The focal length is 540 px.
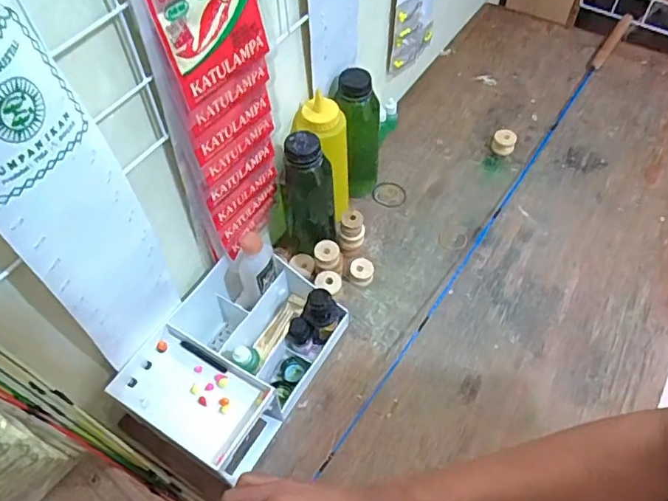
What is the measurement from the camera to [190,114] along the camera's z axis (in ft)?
1.46

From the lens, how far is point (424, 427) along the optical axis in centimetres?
60.4

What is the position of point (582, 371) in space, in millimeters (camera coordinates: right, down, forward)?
(290, 141, 634)

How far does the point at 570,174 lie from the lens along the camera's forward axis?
0.81m

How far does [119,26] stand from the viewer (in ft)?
1.24

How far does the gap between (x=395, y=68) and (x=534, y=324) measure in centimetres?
41.9

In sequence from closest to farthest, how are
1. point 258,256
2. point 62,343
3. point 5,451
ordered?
point 5,451
point 62,343
point 258,256

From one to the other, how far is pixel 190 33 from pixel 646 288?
61.5 centimetres

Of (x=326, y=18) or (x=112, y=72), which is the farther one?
(x=326, y=18)

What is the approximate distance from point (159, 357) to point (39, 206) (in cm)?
26.4

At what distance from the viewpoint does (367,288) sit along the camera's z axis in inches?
27.68

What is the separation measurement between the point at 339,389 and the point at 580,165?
504mm

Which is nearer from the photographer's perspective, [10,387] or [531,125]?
[10,387]

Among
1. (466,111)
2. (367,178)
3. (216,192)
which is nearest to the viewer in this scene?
(216,192)

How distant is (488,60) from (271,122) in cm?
56.4

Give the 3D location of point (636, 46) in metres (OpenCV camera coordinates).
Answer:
(0.545, -0.367, 0.971)

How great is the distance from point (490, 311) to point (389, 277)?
13.4 cm

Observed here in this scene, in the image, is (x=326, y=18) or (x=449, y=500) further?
(x=326, y=18)

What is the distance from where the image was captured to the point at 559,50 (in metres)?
0.98

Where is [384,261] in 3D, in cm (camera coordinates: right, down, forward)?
(6.8, 1.5, 72.8)

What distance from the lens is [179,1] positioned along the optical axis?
389 mm

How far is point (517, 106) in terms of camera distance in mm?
896

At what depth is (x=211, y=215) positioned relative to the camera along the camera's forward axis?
55.4cm
